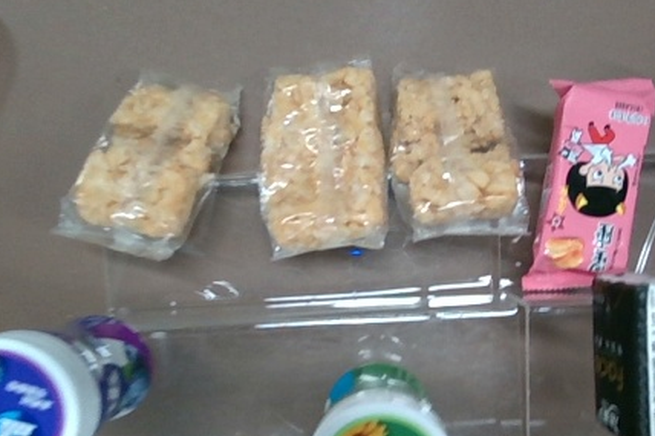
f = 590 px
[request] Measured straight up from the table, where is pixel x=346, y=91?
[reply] about 33 millimeters
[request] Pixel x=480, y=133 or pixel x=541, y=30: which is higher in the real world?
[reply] pixel x=480, y=133
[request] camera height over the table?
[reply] about 380 millimeters
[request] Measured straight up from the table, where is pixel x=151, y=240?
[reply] about 58 millimeters
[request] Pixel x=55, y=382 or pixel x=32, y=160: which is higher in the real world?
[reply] pixel x=55, y=382
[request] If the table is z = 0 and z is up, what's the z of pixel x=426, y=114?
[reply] about 35 millimeters
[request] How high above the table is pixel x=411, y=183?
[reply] about 49 millimeters
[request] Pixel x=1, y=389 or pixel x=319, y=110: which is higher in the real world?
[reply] pixel x=1, y=389
